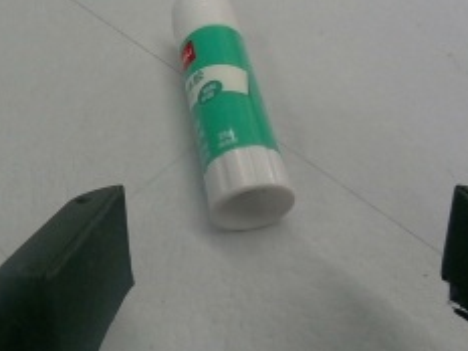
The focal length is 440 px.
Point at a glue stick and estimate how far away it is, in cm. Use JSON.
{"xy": [247, 182], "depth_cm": 12.4}
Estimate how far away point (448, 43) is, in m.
0.193
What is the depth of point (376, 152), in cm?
16.0
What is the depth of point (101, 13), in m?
0.205
